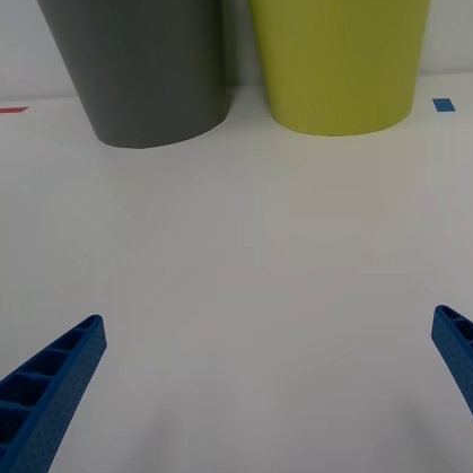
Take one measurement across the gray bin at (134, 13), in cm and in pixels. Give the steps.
True size ≈ 16.6 cm
Edge pixels: (46, 20), (220, 7)
Size in the image = sqrt((220 - 46)^2 + (20 - 7)^2) = 174 px
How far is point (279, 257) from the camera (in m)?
0.299
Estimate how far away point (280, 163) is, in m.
0.409
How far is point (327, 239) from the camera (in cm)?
30.9
